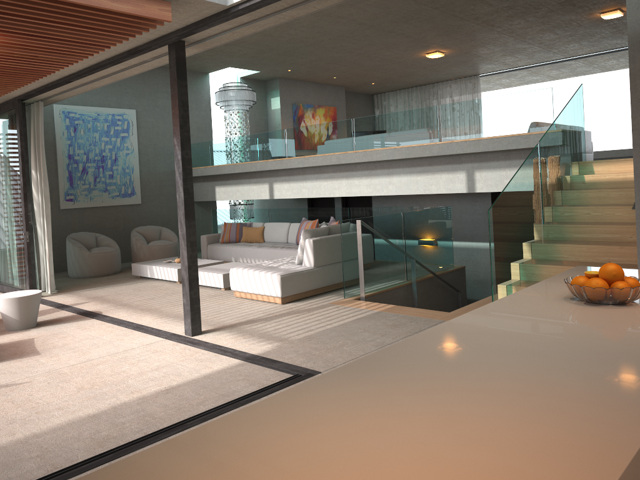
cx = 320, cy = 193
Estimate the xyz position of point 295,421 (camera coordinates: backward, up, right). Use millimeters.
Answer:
(-1278, -528, -56)

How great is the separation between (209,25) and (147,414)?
126 inches

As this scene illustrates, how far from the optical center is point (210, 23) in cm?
484

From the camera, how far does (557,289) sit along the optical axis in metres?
2.55

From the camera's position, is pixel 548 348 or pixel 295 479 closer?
pixel 295 479

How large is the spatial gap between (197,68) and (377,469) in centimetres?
1269

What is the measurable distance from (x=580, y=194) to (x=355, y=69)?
8.46 m

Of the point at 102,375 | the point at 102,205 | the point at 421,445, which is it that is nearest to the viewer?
the point at 421,445

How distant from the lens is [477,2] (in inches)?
360

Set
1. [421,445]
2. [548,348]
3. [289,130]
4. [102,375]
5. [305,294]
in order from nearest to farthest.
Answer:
1. [421,445]
2. [548,348]
3. [102,375]
4. [305,294]
5. [289,130]

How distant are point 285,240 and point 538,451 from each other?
9.13 metres

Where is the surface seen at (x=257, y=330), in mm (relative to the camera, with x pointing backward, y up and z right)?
(-5602, -1386, -631)

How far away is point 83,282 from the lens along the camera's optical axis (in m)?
9.32

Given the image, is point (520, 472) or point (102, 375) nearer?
point (520, 472)

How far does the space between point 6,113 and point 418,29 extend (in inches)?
285

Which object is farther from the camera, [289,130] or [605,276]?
[289,130]

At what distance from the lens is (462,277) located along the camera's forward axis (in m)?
8.85

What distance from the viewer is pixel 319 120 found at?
15.5 meters

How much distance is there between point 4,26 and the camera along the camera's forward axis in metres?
4.21

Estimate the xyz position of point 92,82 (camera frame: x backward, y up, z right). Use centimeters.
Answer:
(-719, 145, -296)

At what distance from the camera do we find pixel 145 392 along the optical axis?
4069mm

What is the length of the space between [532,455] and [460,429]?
17 cm

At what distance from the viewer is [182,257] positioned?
5529 mm
